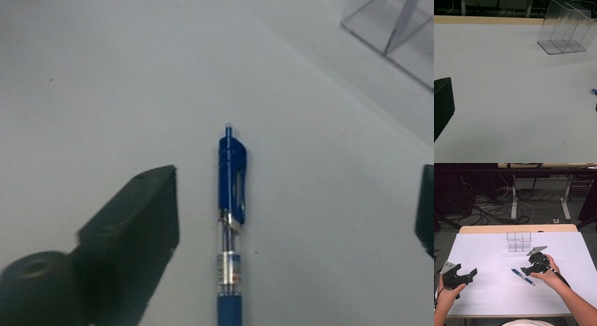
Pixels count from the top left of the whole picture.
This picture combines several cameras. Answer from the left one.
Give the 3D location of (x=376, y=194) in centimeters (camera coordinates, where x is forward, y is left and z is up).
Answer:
(18.9, -9.1, -1.8)

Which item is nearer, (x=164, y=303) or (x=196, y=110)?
(x=164, y=303)

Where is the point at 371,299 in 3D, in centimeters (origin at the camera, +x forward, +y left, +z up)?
(16.5, -7.7, -6.8)

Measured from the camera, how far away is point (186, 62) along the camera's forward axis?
0.246m

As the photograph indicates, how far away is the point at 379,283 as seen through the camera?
16.8 cm

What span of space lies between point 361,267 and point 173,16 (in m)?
0.216

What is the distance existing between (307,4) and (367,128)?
0.376 ft

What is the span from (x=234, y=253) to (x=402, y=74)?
16.3 cm

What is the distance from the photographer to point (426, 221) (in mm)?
84

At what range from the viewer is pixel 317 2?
0.852 feet

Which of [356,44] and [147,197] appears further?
[356,44]

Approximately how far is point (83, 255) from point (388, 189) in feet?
0.566

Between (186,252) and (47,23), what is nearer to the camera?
(186,252)

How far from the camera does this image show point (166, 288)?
0.594 feet

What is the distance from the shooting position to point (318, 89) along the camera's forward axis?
0.224 metres

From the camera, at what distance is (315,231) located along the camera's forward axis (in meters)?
0.184

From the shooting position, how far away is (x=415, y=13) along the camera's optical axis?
0.207m
